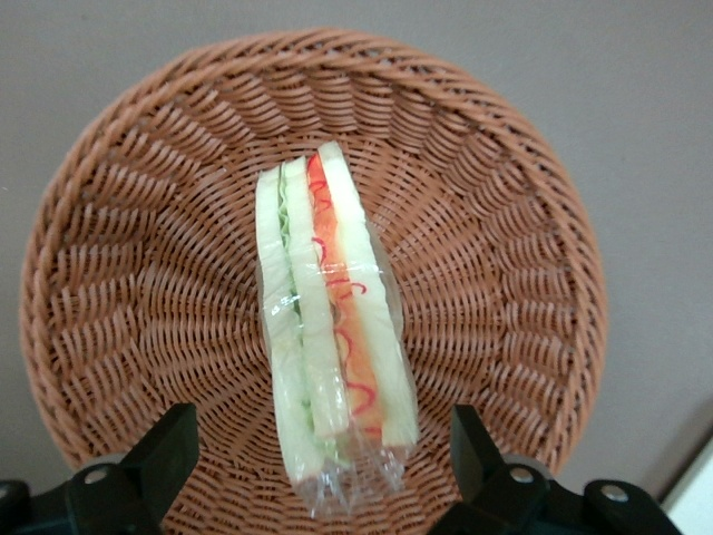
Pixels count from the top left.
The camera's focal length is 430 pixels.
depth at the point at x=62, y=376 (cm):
23
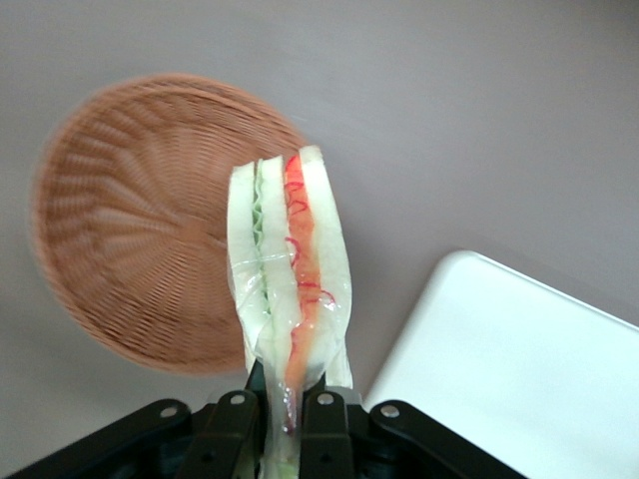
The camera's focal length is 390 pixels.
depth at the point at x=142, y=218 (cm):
42
